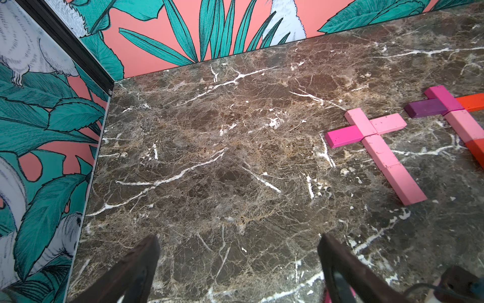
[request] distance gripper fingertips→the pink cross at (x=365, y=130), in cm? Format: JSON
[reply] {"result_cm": 35}
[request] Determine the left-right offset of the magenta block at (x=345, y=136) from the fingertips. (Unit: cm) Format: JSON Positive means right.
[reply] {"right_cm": 21}
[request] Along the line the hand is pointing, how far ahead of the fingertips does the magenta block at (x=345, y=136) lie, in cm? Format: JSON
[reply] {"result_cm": 24}
